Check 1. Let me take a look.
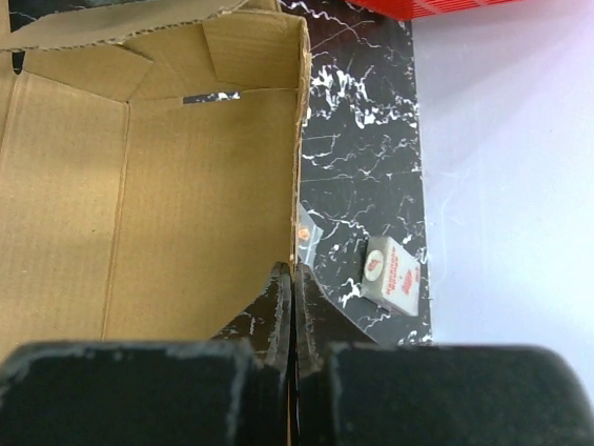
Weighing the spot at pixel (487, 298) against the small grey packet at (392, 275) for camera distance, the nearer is the small grey packet at (392, 275).
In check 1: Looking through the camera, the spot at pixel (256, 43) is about 6.3 inches away.
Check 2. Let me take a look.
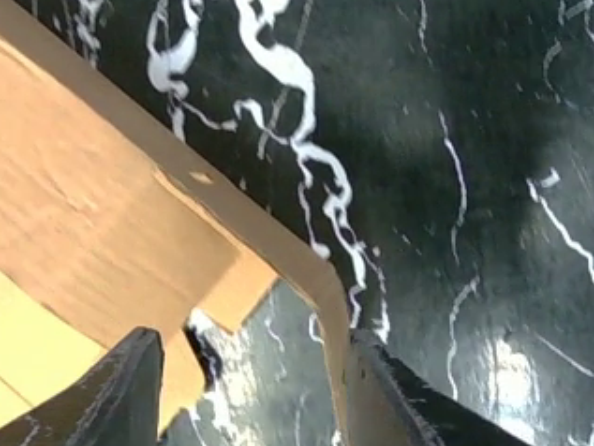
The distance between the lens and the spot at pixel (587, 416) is 10.5 inches.
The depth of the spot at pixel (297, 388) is 11.5 inches.
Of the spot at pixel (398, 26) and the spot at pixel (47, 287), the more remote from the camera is the spot at pixel (398, 26).
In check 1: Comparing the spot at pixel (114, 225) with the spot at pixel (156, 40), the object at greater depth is the spot at pixel (114, 225).
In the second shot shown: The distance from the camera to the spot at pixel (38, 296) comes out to 7.6 inches.
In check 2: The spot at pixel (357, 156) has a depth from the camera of 10.7 inches.
